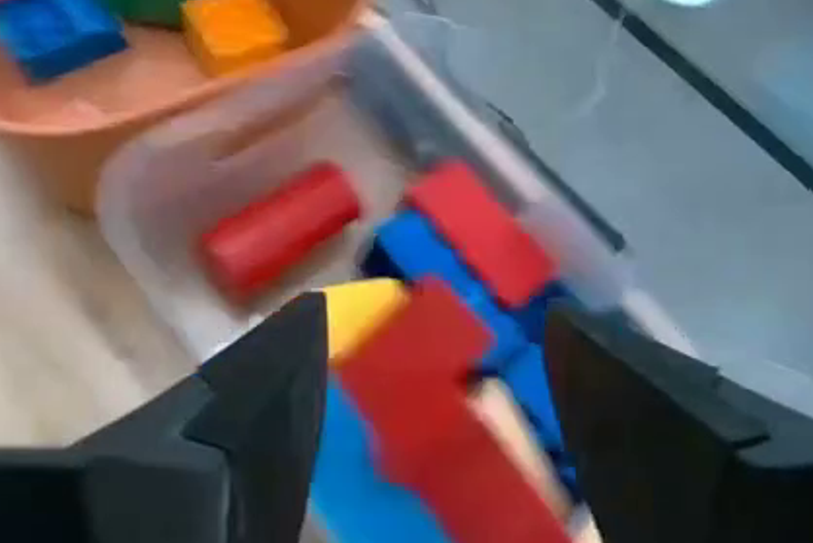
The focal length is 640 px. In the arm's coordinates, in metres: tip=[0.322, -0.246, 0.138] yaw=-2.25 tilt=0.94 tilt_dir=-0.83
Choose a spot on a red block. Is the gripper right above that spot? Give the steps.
Red block: pixel (421, 370)
Going straight down, the gripper lands at: (357, 434)
Gap right in the image ≈ 0.018 m
Gap up in the image ≈ 0.019 m
Image right, in the arm's axes = (cos(yaw), sin(yaw)) = (cos(-2.25), sin(-2.25)) = (-0.628, -0.778)
Image up, in the arm's axes = (-sin(yaw), cos(yaw)) = (0.778, -0.628)
Move = gap right · image right + gap up · image up = 0.018 · (-0.628, -0.778) + 0.019 · (0.778, -0.628) = (0.003, -0.026) m
Target = tip + move = (0.322, -0.246) + (0.003, -0.026) = (0.325, -0.272) m
Length of the move = √(0.003² + (-0.026)²) = 0.026 m
Lined up (within 0.02 m)? 0.026 ≥ 0.02, so no
